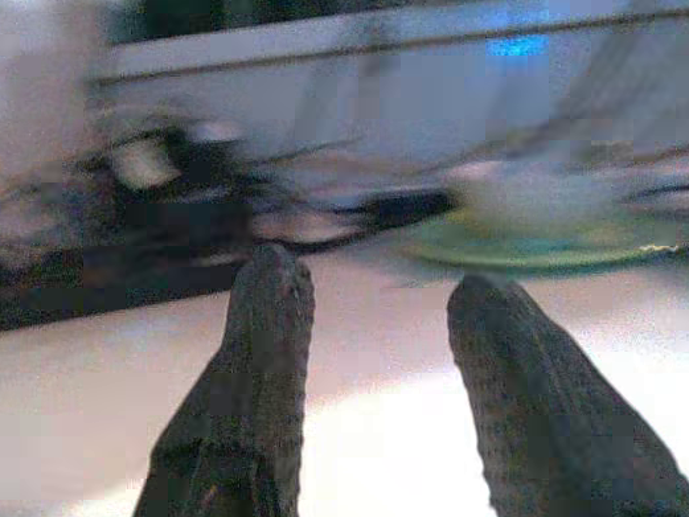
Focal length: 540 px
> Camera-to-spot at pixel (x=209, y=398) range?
It's roughly 6.7 centimeters from the lens.
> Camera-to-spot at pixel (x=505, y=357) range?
It's roughly 7.6 centimeters from the lens.
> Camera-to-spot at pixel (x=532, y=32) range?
It's roughly 58.7 centimeters from the lens.
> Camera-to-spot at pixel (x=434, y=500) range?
It's roughly 18.8 centimeters from the lens.
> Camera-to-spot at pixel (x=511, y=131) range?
It's roughly 62.5 centimeters from the lens.
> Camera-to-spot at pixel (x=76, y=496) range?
It's roughly 21.2 centimeters from the lens.
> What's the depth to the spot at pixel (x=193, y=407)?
It's roughly 6.7 centimeters from the lens.
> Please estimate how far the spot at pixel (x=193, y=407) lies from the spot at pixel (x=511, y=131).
Roughly 62.0 centimeters in a straight line.
